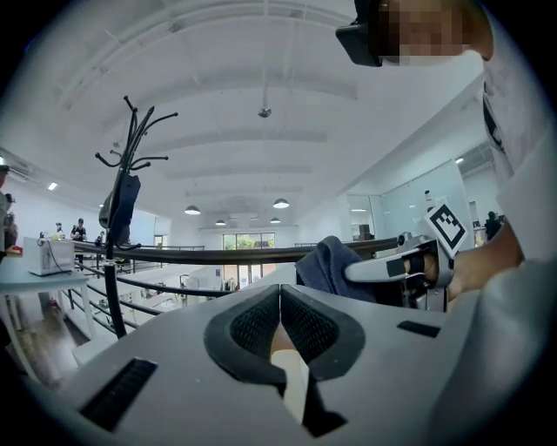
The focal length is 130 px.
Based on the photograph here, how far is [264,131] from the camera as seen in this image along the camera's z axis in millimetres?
3486

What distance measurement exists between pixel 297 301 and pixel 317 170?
5.935 m

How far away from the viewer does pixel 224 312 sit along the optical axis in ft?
0.207

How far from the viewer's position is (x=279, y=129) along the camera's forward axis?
11.365 ft

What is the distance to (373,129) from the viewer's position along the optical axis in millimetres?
2443

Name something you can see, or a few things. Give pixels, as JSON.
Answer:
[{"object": "coat rack", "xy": [110, 277]}]

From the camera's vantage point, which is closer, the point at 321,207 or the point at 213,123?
the point at 213,123

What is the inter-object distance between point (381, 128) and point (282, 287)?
153.71 inches

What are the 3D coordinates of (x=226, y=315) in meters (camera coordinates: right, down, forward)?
(-0.029, 0.052, 0.060)

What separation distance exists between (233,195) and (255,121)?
383.1cm

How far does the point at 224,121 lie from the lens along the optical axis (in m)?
2.991

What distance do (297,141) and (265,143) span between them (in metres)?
1.068

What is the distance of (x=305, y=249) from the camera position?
688 mm

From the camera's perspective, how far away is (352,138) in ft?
10.797

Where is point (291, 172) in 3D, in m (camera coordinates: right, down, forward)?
(0.518, -2.136, 5.375)

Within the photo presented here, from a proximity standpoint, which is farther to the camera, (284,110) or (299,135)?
(299,135)

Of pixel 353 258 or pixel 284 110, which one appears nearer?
pixel 353 258

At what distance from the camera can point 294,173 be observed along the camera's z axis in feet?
18.229
